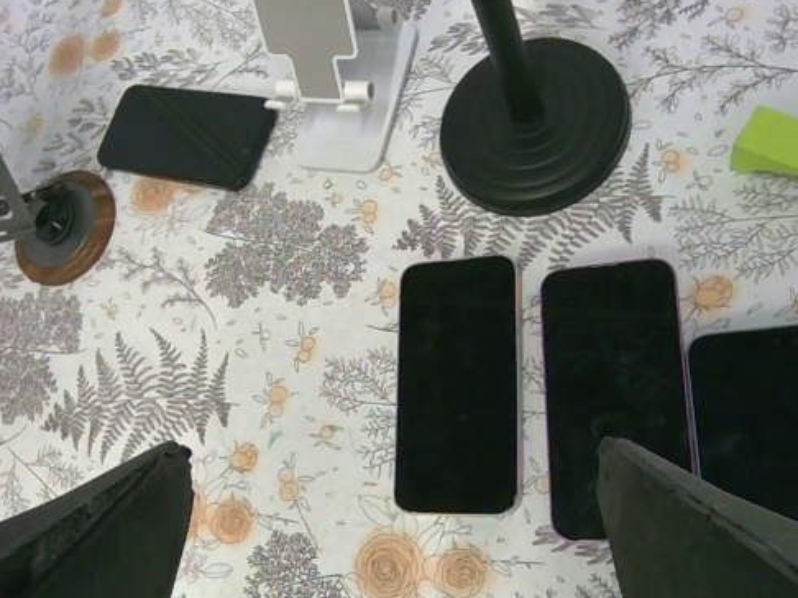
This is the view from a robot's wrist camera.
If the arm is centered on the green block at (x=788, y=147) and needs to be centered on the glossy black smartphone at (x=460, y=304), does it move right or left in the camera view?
left
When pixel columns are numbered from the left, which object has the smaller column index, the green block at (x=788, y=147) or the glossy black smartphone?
the glossy black smartphone
